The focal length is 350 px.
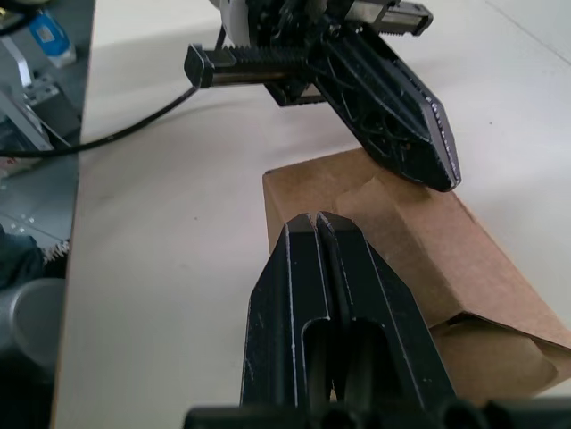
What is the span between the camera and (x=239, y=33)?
15.2 centimetres

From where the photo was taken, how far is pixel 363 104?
4.94 inches

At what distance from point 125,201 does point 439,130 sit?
179 mm

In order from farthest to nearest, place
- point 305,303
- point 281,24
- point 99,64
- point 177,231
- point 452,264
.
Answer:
point 99,64, point 177,231, point 281,24, point 452,264, point 305,303

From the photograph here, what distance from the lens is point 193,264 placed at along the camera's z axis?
0.18 metres

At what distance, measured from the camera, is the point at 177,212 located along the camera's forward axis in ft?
0.67

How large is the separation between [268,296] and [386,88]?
8.8 cm

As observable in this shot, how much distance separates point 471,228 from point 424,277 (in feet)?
0.11

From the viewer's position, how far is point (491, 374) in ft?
0.27

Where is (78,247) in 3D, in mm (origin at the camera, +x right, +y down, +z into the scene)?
(-117, 20, 196)

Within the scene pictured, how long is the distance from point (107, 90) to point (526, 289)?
29.2cm

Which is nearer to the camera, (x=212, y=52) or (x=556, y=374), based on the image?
(x=556, y=374)

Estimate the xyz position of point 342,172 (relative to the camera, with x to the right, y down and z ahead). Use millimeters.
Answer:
(20, -15, 127)

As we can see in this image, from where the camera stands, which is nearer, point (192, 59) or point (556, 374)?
point (556, 374)

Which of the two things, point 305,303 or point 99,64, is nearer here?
point 305,303

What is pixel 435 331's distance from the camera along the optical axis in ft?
0.30

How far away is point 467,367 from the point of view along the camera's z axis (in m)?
0.09

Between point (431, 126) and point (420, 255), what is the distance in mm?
44

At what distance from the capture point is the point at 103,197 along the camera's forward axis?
214 millimetres

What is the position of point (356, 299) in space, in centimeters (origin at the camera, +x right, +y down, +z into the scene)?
(1.3, 1.6, 6.3)

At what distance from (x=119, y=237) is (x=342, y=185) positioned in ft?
0.46

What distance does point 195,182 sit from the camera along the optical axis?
0.22 m

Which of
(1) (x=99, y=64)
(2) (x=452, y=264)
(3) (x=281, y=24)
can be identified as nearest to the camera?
(2) (x=452, y=264)
